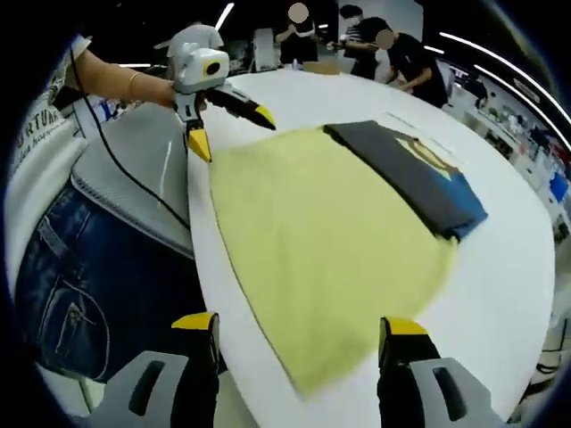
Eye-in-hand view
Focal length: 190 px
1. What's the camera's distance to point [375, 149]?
29.4 cm
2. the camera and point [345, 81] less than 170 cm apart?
Yes
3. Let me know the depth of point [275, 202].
22.6 cm
